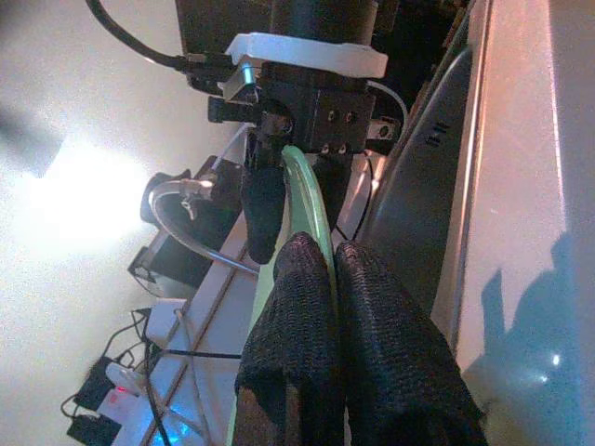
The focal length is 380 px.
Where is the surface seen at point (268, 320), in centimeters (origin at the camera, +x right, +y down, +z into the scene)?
(-0.6, 1.7, 6.9)

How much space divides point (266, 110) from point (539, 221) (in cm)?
12.1

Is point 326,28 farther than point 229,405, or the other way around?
point 229,405

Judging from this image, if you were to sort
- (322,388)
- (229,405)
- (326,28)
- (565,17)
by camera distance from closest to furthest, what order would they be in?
(322,388)
(326,28)
(565,17)
(229,405)

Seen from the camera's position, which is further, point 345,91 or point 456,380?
point 345,91

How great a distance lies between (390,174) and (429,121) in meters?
0.124

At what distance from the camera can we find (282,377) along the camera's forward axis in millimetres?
59

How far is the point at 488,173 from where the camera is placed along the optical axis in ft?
0.654

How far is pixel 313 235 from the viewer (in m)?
0.104

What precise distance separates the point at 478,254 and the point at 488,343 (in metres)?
0.046

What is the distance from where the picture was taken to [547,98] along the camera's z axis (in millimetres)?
188

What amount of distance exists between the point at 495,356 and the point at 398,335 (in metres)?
0.095

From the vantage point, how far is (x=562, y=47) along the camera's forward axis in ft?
0.689

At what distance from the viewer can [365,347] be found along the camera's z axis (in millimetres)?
64

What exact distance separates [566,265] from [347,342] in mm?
103

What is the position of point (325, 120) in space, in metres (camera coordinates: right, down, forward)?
(0.011, -0.045, 0.163)

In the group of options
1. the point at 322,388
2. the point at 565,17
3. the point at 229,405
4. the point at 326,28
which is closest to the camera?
the point at 322,388

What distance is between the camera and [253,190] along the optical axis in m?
0.179

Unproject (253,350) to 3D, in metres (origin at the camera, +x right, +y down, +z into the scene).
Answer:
(-0.008, 0.021, 0.064)

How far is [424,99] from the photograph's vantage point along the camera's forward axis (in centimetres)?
52.6

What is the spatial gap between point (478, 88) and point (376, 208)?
37.5 cm

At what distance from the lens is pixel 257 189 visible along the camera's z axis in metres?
0.177

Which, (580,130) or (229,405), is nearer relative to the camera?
(580,130)
